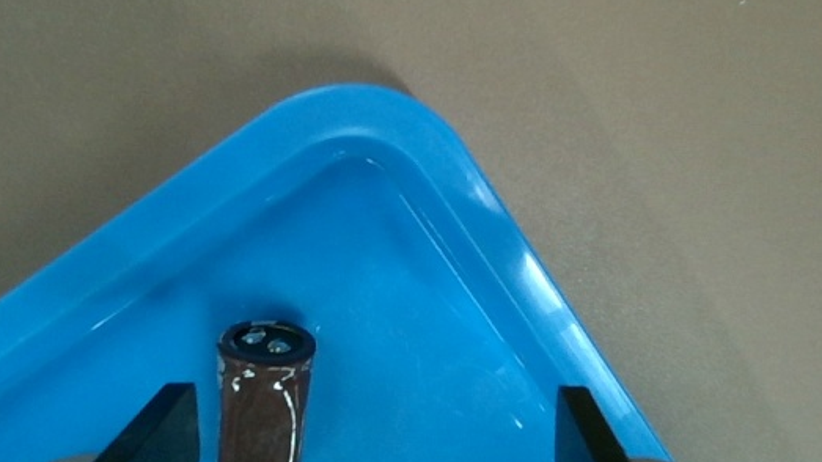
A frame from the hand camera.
In normalised coordinates running from -1 at the right edge to +1 at the left edge, is the capacitor's horizontal coordinate positive or negative?
Positive.

For someone behind the camera facing the same way, is the capacitor on their right-hand side?
No.

